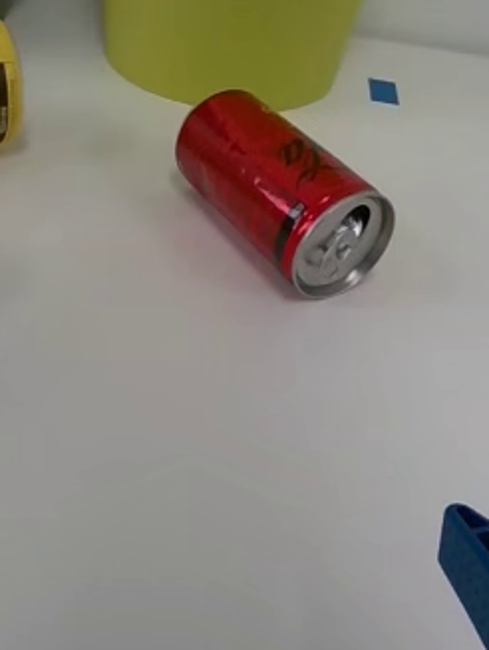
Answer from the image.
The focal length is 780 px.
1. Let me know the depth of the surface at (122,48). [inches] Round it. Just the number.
19
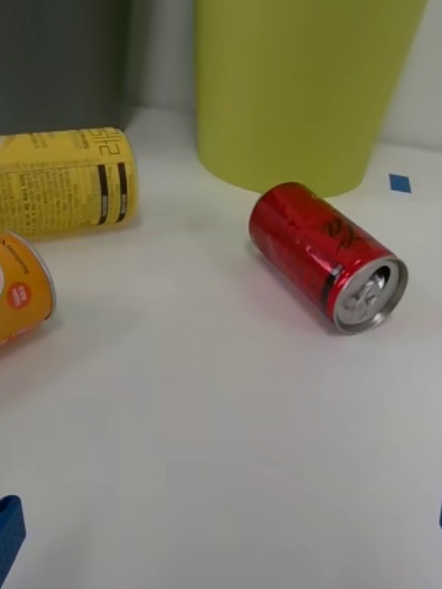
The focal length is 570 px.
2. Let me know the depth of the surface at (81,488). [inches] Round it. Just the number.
9
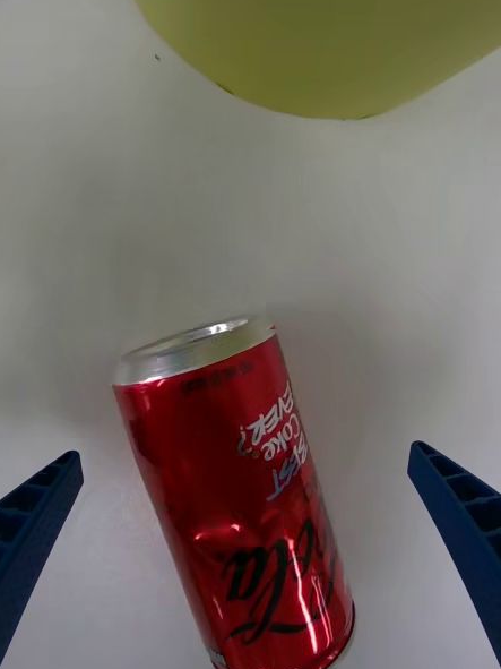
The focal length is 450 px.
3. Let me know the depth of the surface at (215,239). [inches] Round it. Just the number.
6
